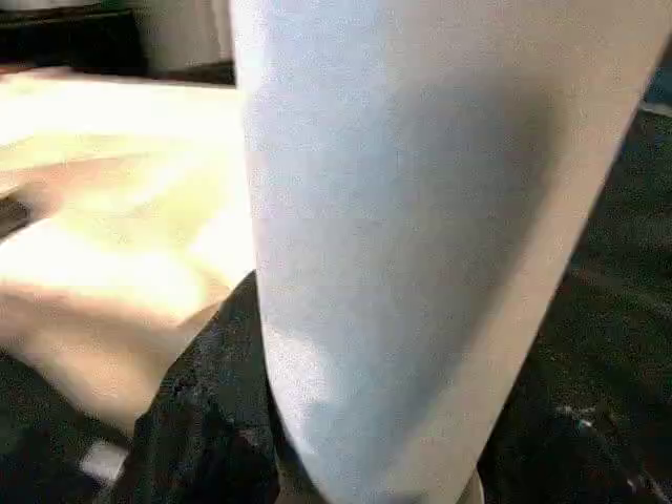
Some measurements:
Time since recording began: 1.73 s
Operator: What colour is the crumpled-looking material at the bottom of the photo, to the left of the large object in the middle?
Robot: Black
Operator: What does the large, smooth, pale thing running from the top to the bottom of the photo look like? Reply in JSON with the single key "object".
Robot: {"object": "tube"}
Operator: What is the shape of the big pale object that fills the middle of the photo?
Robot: It is long and rounded like a tube, looking narrower towards the bottom of the photo.
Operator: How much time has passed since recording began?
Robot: 1.73 s have passed since recording began.
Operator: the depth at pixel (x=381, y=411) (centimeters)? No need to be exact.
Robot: The scene depth at pixel (x=381, y=411) is 6 centimeters.
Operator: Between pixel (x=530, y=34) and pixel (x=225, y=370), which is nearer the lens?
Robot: Out of pixel (x=225, y=370) and pixel (x=530, y=34), closest to the camera is pixel (x=530, y=34).
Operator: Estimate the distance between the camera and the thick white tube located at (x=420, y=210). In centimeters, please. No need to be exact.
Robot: The distance between the lens and the thick white tube located at (x=420, y=210) is 5 centimeters.
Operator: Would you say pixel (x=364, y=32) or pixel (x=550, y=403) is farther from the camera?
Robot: Of pixel (x=364, y=32) and pixel (x=550, y=403), the one with the larger depth is pixel (x=550, y=403).
